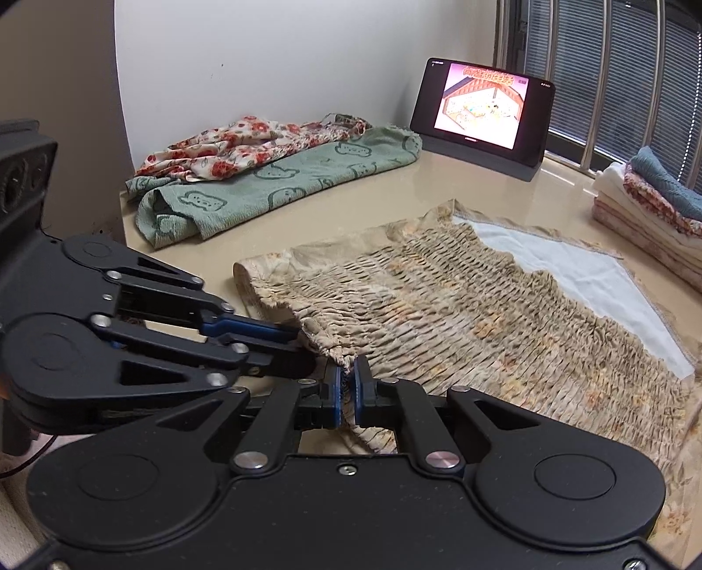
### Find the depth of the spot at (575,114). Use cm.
53.6 centimetres, roughly.

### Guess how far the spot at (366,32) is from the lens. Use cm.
Around 49.7 centimetres.

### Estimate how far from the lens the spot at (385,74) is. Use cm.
Depth: 58.4 centimetres.

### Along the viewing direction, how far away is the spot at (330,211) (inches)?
It's about 13.0 inches away.

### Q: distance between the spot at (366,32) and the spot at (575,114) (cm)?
Approximately 50.2 centimetres.

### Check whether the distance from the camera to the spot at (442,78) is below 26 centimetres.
no

